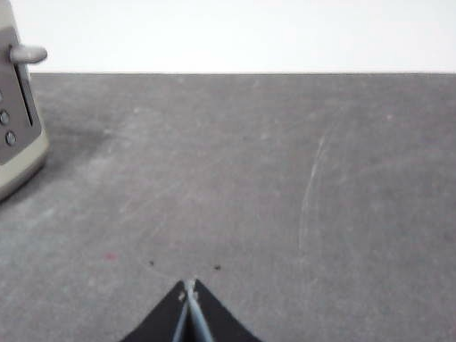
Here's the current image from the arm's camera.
| the grey button at column 10, row 137 left/right of gripper | Left |
| fingertips to the grey button at column 10, row 137 along approach axis | 11.0 in |
